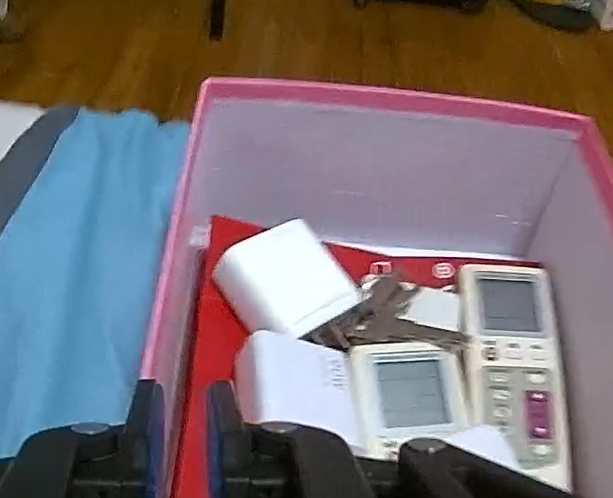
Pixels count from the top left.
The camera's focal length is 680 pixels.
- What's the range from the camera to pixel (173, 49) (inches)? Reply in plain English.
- The depth of pixel (173, 49) is 50 in.
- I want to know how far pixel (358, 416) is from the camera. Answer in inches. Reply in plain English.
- The distance from the camera to pixel (358, 416) is 11 in.
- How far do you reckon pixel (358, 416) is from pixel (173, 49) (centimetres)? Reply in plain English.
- The direct distance between pixel (358, 416) and pixel (173, 49) works out to 111 cm.
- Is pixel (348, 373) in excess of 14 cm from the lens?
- Yes.
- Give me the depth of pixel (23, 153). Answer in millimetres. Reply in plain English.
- Looking through the camera, pixel (23, 153) is about 423 mm away.
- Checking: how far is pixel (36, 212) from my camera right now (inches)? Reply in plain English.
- In camera coordinates, pixel (36, 212) has a depth of 15 in.
